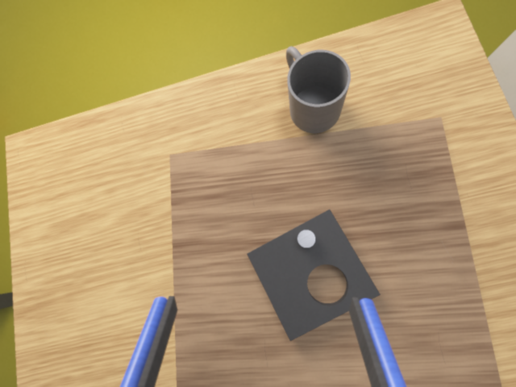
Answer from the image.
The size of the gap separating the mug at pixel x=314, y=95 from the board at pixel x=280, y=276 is 11 cm.
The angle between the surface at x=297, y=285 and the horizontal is 0°.
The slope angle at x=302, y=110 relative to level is 90°.
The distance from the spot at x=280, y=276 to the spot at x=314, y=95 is 26 cm.
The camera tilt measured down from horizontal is 77°.
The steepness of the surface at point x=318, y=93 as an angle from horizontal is 0°.
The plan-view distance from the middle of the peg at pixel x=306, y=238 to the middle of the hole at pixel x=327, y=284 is 6 cm.
